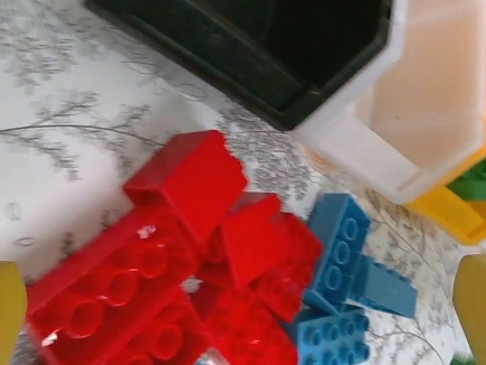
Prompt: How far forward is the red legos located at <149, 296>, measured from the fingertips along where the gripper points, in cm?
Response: 5.3 cm

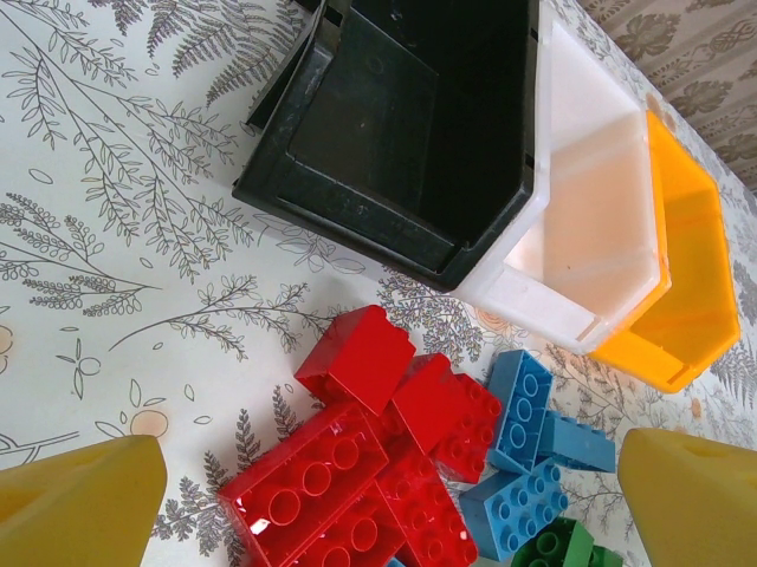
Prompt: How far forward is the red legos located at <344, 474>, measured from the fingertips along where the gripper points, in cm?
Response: 6.8 cm

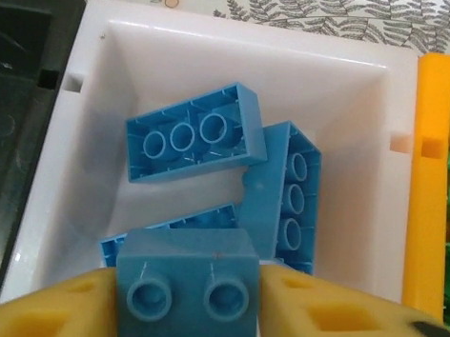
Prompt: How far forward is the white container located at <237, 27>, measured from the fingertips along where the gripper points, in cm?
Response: 6.7 cm

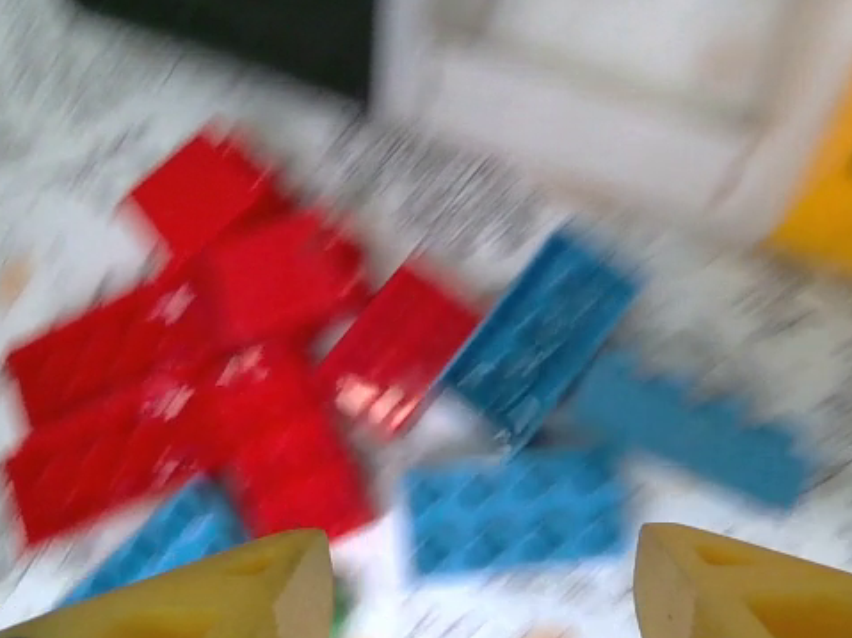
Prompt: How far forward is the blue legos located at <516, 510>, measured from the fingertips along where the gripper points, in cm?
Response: 8.1 cm

